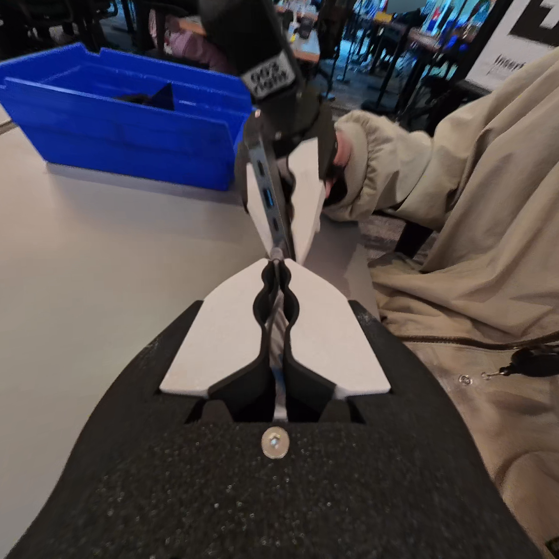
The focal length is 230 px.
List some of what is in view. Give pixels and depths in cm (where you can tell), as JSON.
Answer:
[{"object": "beige sleeve", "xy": [420, 168], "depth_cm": 30.3}, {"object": "hub", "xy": [267, 193], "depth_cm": 15.1}, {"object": "thin grey cable", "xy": [277, 254]}]

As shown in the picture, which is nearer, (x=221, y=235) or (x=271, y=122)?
(x=271, y=122)

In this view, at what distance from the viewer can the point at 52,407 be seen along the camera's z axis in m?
0.172

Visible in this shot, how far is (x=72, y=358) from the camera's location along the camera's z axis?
19.3 centimetres

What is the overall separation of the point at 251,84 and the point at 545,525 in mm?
422

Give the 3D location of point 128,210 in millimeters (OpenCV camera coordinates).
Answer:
(-198, -91, 308)

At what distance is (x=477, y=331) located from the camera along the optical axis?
25.9cm

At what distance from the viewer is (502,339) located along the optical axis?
0.255 metres

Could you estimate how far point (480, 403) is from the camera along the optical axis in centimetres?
22.1

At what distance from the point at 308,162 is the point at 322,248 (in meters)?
0.152

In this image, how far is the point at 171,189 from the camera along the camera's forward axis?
1.145 ft

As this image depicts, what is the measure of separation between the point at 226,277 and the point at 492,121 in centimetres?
34.3

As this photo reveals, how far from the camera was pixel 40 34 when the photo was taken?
2.322m

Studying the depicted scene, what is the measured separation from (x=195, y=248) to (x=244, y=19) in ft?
0.668

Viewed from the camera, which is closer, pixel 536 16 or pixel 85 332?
pixel 85 332

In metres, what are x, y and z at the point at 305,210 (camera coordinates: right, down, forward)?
(0.019, -0.051, 0.172)

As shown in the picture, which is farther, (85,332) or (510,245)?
(510,245)

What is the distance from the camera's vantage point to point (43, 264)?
241 mm
